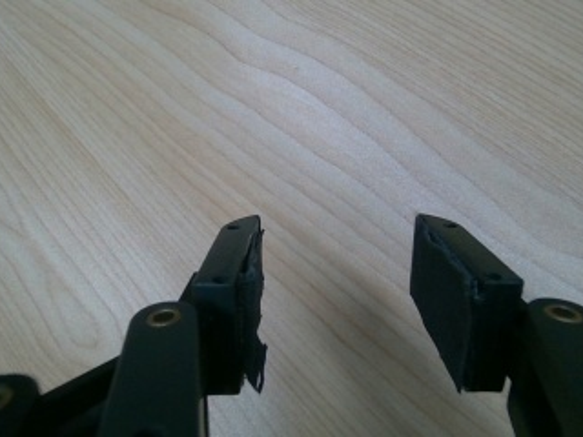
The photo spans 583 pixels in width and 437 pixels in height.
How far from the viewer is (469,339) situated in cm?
7.0

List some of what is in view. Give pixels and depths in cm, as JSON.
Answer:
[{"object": "table", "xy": [374, 110], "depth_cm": 14.9}]

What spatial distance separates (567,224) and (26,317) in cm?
18.6

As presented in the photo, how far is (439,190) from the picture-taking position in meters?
0.137

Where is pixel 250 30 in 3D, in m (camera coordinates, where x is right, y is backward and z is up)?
(-0.017, -0.168, 0.080)

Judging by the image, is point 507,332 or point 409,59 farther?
point 409,59

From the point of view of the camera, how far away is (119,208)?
149 millimetres

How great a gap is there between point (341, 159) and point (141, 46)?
4.01 inches

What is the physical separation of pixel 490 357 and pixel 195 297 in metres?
0.054

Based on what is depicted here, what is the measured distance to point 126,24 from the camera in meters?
0.177

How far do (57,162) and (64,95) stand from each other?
0.032 meters

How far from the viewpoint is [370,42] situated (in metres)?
0.159

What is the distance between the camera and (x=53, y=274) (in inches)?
5.62

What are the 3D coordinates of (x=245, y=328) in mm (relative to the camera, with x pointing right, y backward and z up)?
(-9, -75, -21)

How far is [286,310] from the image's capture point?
0.428 feet

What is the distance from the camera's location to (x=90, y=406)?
2.46 inches

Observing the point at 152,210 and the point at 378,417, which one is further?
the point at 152,210

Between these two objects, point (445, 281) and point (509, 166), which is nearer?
point (445, 281)
